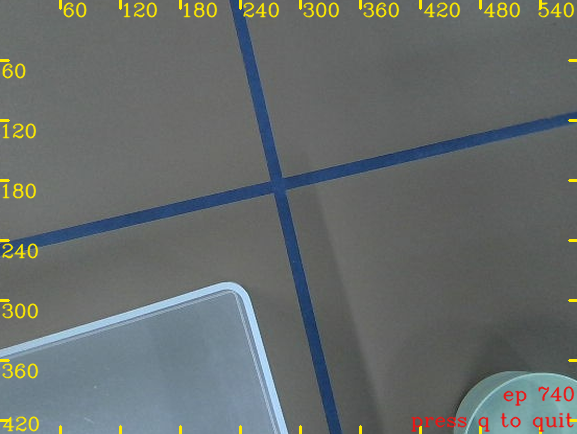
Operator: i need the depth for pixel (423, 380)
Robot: approx. 40.3 cm
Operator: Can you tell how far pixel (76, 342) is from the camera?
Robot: approx. 38.9 cm
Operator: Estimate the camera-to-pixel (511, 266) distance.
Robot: approx. 41.1 cm
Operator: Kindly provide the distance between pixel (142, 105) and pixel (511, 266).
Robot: approx. 33.6 cm
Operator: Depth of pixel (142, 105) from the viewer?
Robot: approx. 40.0 cm
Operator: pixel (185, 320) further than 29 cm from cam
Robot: yep
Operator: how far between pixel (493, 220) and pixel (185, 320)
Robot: approx. 26.9 cm
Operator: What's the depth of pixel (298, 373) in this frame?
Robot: approx. 39.8 cm
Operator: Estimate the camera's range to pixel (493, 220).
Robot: approx. 41.1 cm
